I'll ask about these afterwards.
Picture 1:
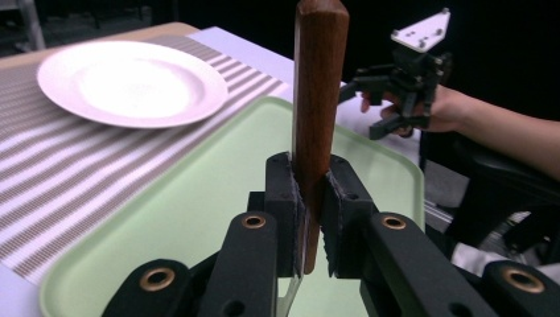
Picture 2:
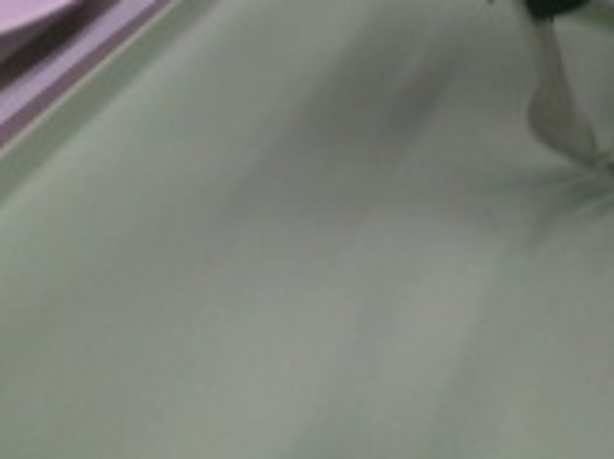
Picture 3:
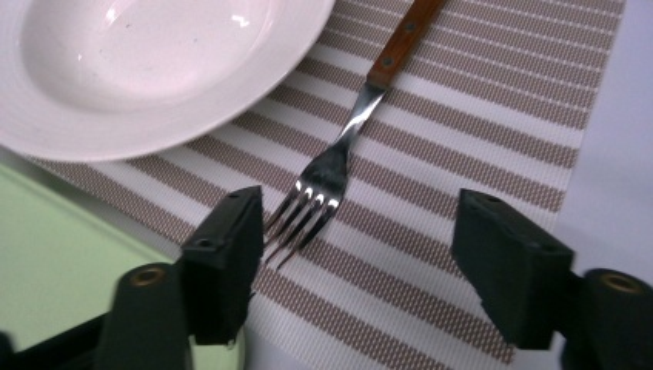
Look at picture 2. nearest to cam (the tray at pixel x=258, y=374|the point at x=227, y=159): The tray at pixel x=258, y=374
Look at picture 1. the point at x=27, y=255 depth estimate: 21 cm
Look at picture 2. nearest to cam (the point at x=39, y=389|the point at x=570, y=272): The point at x=39, y=389
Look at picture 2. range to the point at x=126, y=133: 27 cm
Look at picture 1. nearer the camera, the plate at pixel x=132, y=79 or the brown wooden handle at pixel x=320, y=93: The brown wooden handle
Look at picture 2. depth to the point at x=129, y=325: 22 cm
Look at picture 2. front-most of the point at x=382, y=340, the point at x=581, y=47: The point at x=382, y=340
